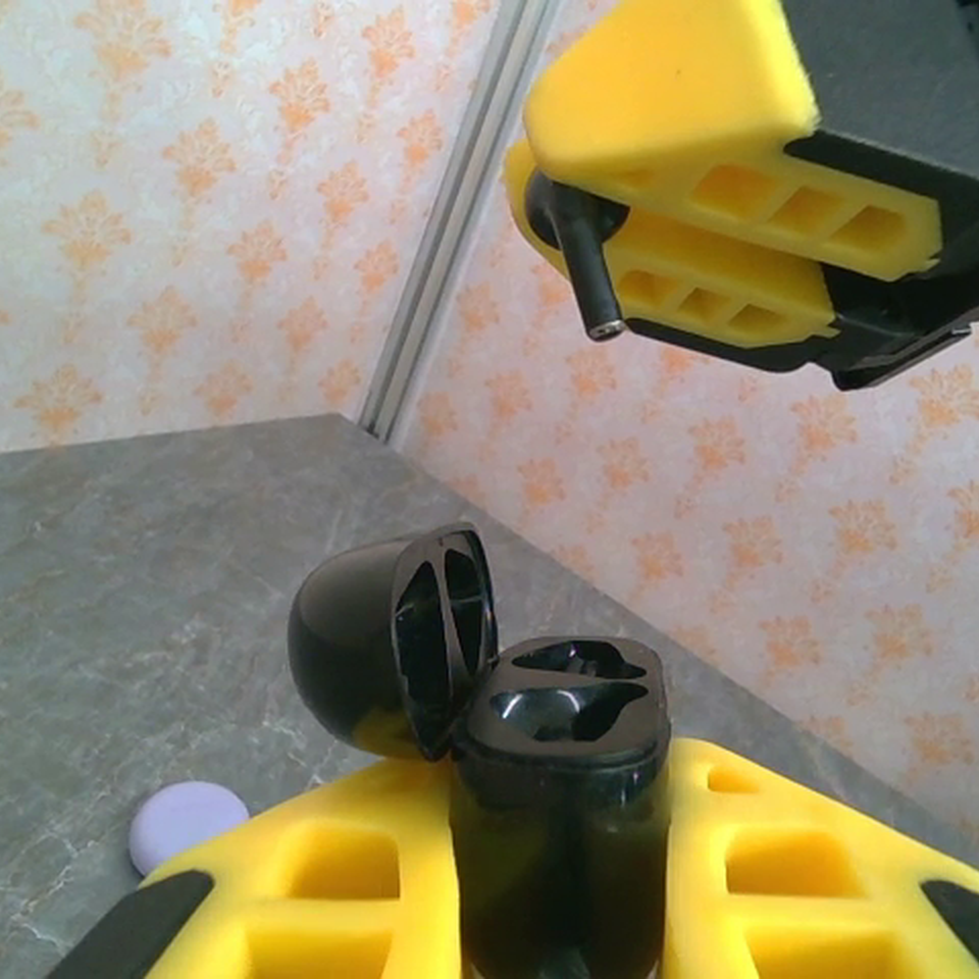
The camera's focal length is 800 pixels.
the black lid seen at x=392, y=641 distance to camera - 6.7 centimetres
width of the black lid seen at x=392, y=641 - 1.9 centimetres
